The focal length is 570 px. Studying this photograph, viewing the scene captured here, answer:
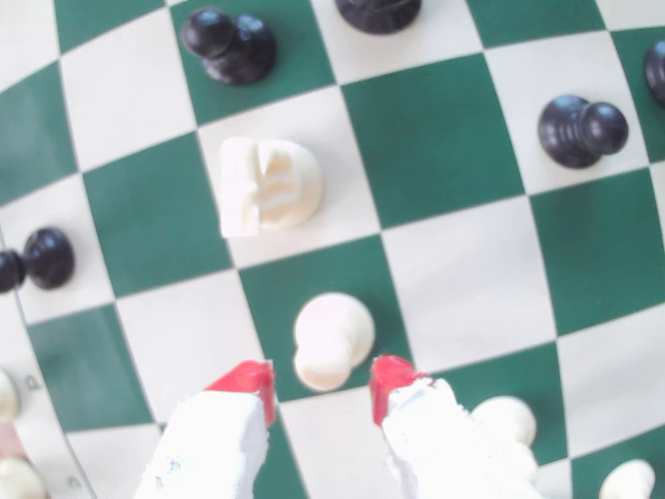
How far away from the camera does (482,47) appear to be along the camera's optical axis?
12.9 centimetres

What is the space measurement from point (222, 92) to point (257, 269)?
0.046m

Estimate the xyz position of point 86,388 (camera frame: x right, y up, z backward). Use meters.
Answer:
(-0.074, -0.042, -0.154)

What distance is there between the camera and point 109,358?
152 millimetres

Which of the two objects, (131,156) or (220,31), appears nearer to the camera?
(220,31)

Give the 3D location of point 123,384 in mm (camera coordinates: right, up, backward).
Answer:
(-61, -39, -152)

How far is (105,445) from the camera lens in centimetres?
15.6

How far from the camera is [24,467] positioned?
160 mm

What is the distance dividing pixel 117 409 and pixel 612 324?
5.59 inches

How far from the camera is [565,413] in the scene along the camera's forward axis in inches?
5.40

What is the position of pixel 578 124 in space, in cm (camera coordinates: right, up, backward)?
(5.2, 2.7, -10.8)

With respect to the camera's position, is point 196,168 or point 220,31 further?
point 196,168

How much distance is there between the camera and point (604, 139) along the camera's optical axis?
102 millimetres

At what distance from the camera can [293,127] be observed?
13.8 cm

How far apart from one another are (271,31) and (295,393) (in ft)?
0.309

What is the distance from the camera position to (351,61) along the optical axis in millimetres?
134

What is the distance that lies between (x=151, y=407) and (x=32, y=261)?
5.4 cm

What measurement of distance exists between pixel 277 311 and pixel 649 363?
10.4 cm

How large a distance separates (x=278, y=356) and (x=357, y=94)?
69 mm

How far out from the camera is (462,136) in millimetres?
133

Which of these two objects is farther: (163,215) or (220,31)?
(163,215)
